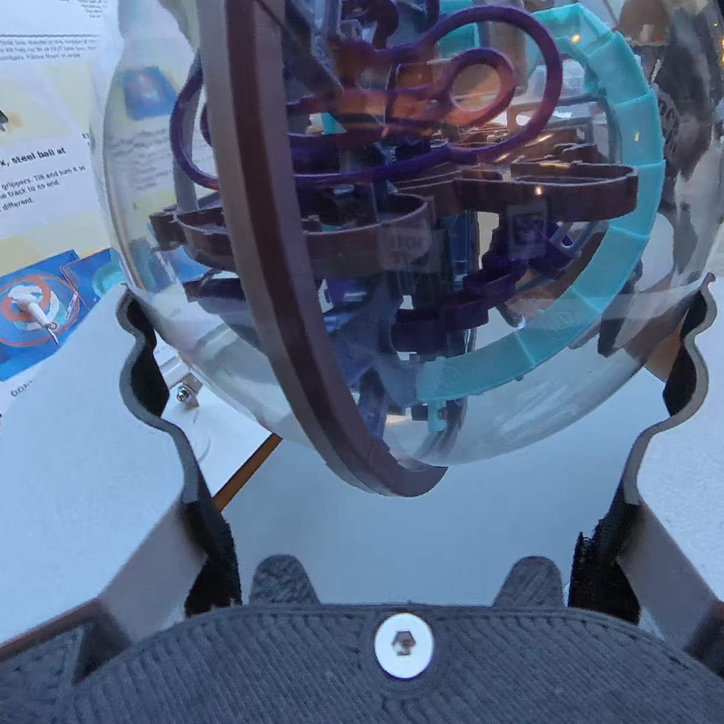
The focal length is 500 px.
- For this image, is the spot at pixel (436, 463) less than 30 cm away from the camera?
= Yes
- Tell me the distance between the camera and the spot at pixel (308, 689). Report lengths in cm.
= 5.3
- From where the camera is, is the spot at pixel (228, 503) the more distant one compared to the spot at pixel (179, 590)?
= Yes
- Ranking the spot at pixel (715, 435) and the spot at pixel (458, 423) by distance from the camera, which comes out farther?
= spot at pixel (458, 423)
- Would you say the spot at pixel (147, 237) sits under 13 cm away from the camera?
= Yes
